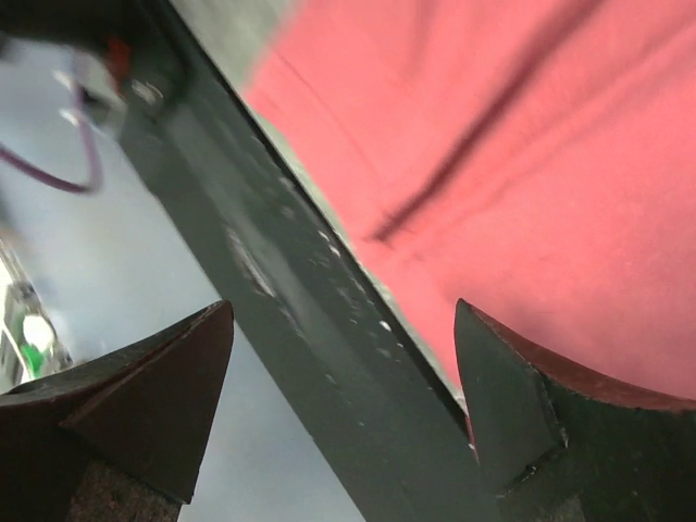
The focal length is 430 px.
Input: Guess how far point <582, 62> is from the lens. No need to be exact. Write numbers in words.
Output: sixteen centimetres
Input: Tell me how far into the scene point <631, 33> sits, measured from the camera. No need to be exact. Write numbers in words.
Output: fourteen centimetres
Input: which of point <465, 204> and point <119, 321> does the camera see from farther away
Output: point <119, 321>
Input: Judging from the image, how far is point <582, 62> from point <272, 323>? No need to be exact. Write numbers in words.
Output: twenty-three centimetres
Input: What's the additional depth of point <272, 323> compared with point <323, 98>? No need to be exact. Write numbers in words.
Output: seven centimetres
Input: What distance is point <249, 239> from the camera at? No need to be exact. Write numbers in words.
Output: twenty-nine centimetres
